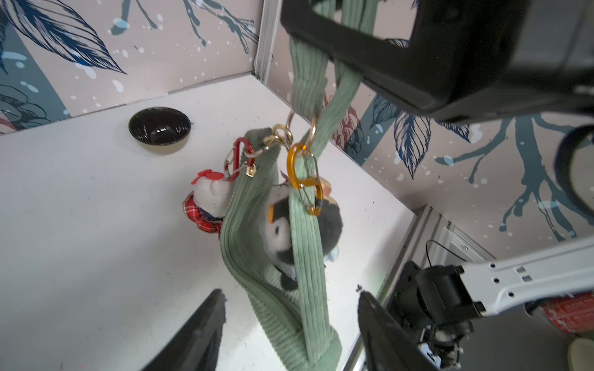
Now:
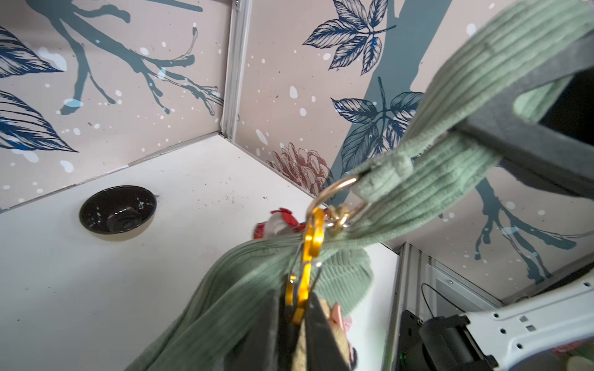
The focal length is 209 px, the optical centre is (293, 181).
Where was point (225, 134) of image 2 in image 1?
[258, 75]
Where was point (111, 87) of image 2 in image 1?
[154, 10]
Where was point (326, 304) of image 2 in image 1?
moved
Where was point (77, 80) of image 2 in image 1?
[124, 0]
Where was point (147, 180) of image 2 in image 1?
[184, 108]
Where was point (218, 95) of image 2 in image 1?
[254, 30]
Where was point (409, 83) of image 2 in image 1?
hidden
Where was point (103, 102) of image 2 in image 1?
[146, 26]
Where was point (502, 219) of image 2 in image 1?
[543, 191]
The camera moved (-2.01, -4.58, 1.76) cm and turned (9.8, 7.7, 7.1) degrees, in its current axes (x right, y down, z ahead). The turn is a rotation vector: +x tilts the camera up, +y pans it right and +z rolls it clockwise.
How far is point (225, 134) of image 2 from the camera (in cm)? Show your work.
Match in image 1: (258, 75)
Lens distortion: small, but non-square pixels can throw off triangulation
Estimated depth ≈ 83.2 cm
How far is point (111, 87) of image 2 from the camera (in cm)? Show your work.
Match in image 1: (154, 10)
Lens distortion: small, but non-square pixels can throw off triangulation
Estimated depth ≈ 48.3 cm
